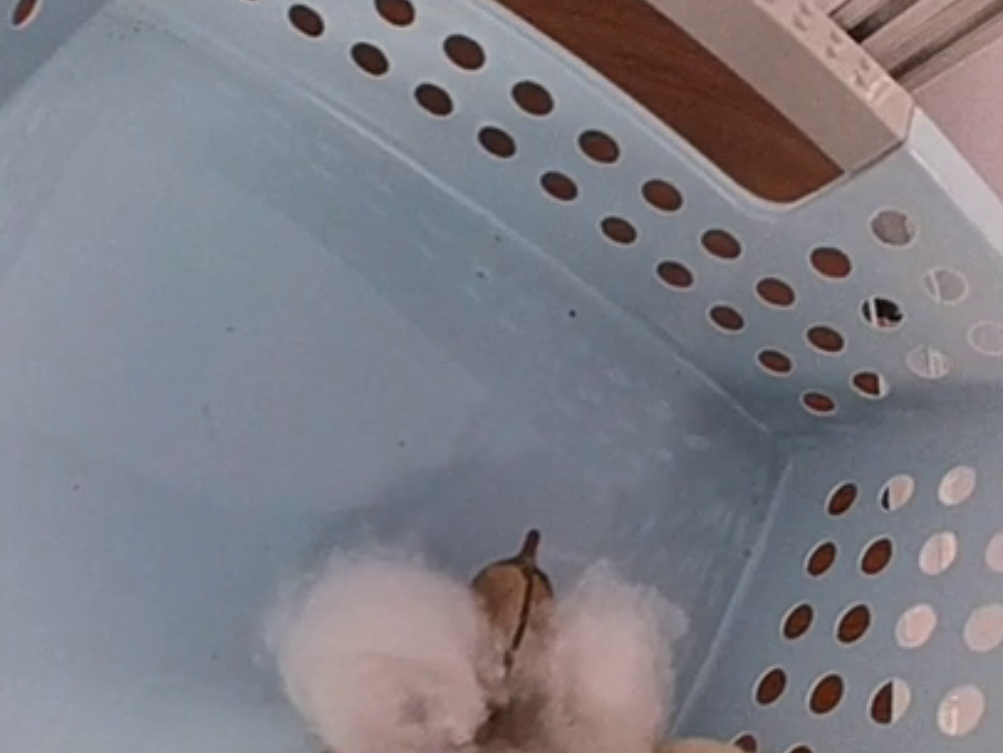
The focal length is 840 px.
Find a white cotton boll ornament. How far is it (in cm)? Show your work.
Location: (375, 647)
Opposite edges: (283, 681), (485, 628)
Span in the image = sqrt((485 - 283)**2 + (681 - 628)**2) = 209 px
Physical span ~ 3.4 cm
Distance from the camera = focal length * physical span / span in the image = 840 * 3.4 / 209 = 13.7 cm
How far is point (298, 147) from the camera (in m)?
0.164
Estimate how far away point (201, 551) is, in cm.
14.8
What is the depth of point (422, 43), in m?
0.139
